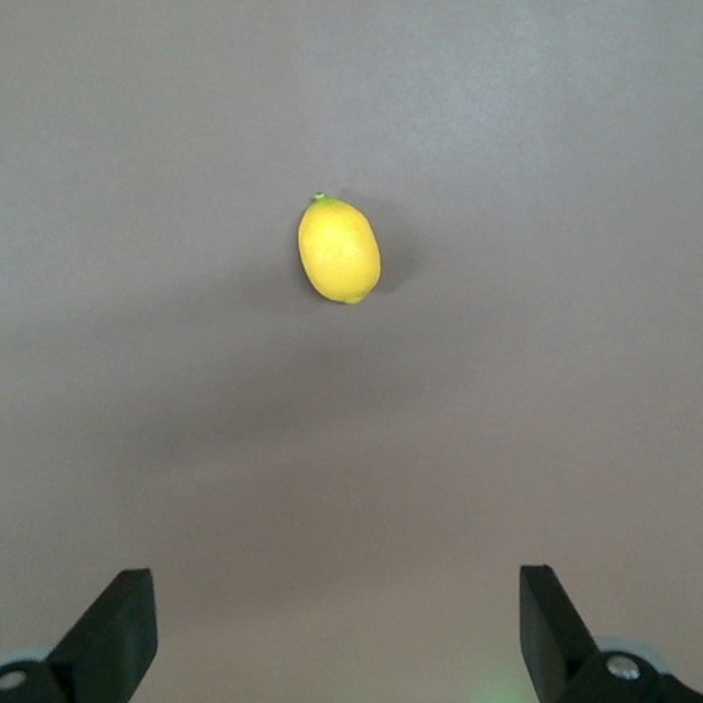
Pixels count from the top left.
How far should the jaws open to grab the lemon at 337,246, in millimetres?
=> Roughly 63 mm.
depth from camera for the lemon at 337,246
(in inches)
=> Roughly 18.9 in.
